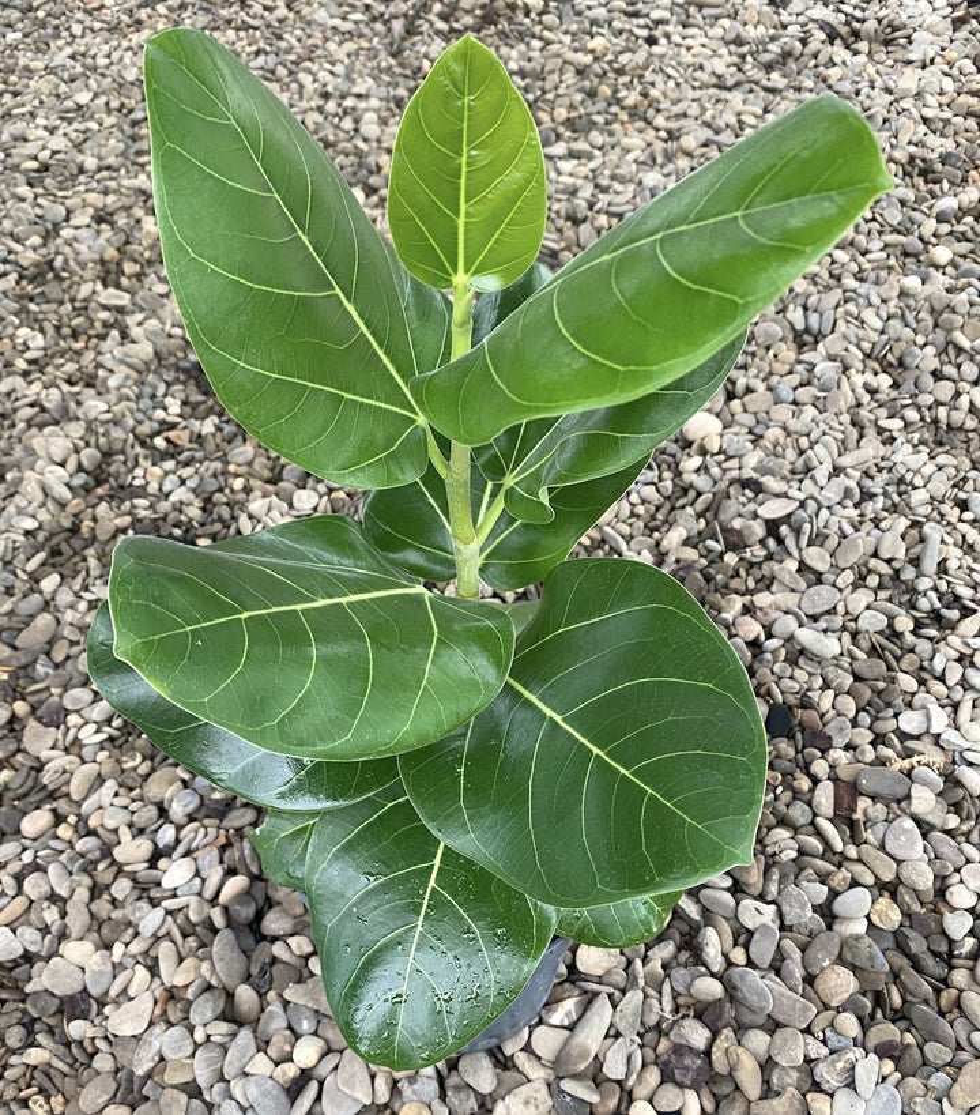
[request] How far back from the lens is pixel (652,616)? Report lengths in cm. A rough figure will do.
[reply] approx. 67 cm
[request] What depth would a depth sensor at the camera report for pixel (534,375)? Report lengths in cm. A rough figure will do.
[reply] approx. 53 cm
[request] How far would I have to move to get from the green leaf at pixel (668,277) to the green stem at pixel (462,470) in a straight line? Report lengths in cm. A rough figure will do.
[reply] approx. 20 cm
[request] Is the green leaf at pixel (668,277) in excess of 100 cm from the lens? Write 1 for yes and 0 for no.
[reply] 0
